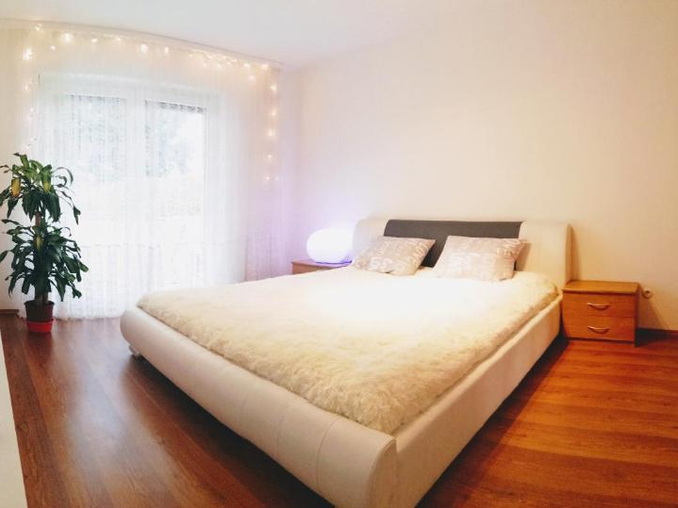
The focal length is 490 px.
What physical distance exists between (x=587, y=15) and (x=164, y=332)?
3657mm

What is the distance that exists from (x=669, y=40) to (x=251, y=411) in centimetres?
369

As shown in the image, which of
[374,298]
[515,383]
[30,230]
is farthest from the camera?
[30,230]

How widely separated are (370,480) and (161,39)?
14.0ft

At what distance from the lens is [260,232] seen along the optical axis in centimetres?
525

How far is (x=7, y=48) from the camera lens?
381 centimetres

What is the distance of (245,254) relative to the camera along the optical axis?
5.16 metres

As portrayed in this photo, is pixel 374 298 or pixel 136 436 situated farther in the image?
pixel 374 298

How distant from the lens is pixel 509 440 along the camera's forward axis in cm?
215

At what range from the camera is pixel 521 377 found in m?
2.61

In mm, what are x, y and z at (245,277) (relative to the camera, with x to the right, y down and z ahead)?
(-1017, 256, 5173)

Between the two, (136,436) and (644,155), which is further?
(644,155)

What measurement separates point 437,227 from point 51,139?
11.1 ft

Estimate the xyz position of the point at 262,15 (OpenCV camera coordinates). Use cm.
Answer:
(-63, -194, 390)

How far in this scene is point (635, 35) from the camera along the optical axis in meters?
3.61

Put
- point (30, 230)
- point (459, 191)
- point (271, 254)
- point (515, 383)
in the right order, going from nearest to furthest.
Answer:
point (515, 383)
point (30, 230)
point (459, 191)
point (271, 254)

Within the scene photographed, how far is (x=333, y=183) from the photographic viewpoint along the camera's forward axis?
5.31 meters

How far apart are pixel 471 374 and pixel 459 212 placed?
2568mm

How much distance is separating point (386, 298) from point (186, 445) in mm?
1446

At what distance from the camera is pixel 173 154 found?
4.56 metres

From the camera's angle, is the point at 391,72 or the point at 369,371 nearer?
the point at 369,371

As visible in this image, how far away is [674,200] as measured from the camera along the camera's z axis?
359cm

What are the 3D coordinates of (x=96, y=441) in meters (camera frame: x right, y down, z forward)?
(-1.03, 0.80, 1.97)
